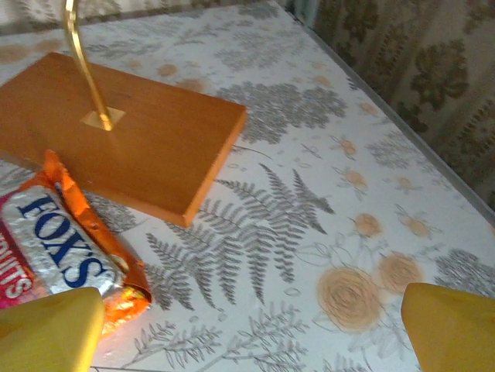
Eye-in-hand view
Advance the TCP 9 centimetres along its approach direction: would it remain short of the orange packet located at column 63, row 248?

no

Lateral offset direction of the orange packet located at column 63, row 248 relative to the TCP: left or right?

left

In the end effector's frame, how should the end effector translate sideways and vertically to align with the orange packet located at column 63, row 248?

10.8 centimetres to the left / 3.3 centimetres down

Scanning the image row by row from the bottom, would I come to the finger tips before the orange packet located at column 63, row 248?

yes

